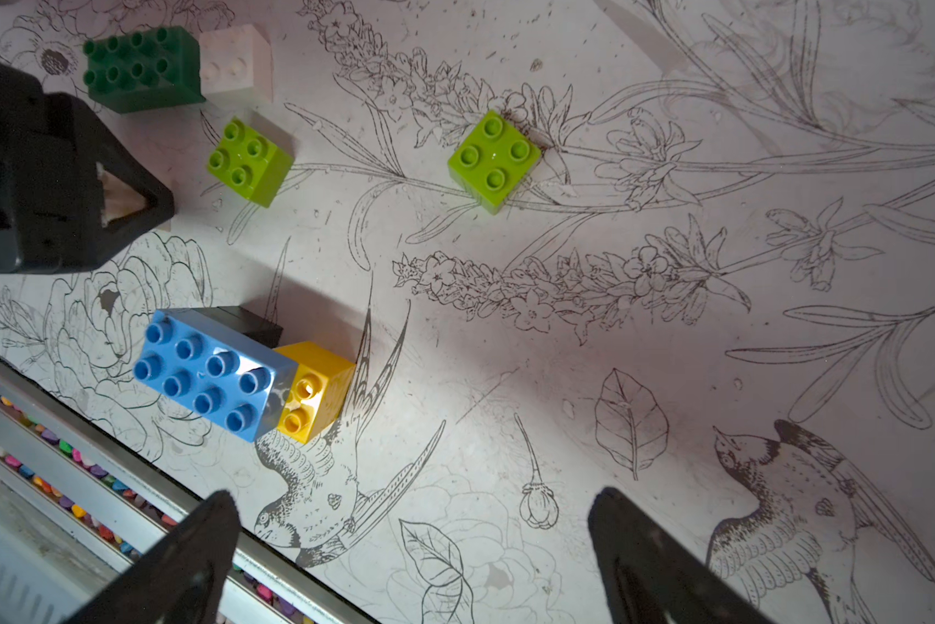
On the horizontal axis of the image, the lime lego brick @ 493,160 is positioned relative to the gripper on the right.
from the camera's view, the lime lego brick @ 493,160 is, relative to the white brick @ 233,50, on the right.
Considering only the image's vertical axis, the way the lime lego brick @ 493,160 lies from the white brick @ 233,50 is down.
To place the long blue eight-stud brick @ 218,373 at the lime lego brick @ 493,160, the robot would have to move it horizontally to the right in the image.
Sliding the lime lego brick @ 493,160 over to the long blue eight-stud brick @ 218,373 would move it in the image in this vertical direction: down.
